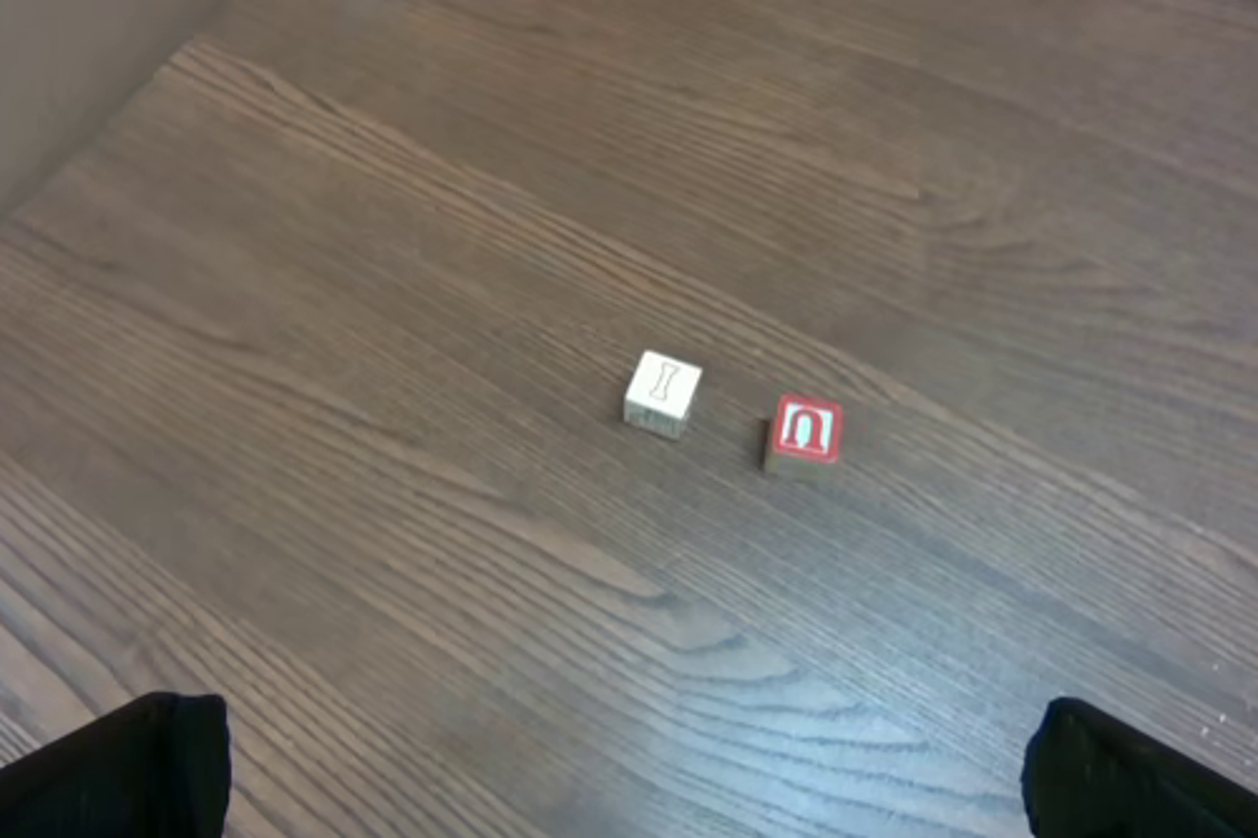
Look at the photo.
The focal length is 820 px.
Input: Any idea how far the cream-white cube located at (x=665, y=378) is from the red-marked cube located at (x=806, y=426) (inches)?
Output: 2.8 in.
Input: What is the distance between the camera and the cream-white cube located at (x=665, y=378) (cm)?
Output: 40.1 cm.
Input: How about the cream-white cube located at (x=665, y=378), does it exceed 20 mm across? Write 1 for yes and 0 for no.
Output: 1
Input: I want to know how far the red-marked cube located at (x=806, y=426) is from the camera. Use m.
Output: 0.389 m.
